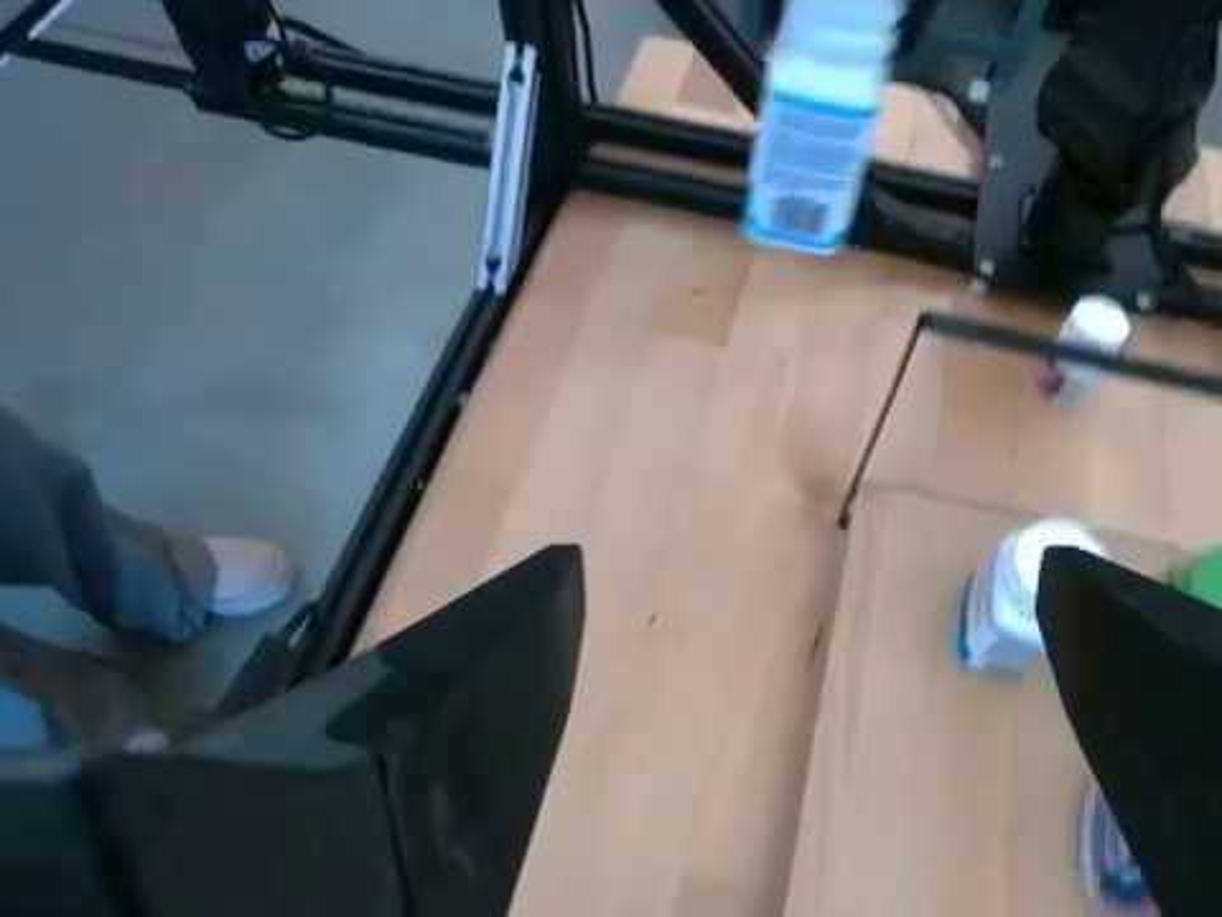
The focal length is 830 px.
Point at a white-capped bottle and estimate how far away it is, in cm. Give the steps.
Location: (826, 39)
Edge pixels: (762, 107), (874, 132)
Span in the image = √((874 − 762)² + (132 − 107)²) = 115 px
Physical span ≈ 3.7 cm
Depth = focal length × physical span / span in the image = 830 × 3.7 / 115 = 26.7 cm
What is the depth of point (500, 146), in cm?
52.3
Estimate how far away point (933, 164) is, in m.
0.63
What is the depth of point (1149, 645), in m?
0.08
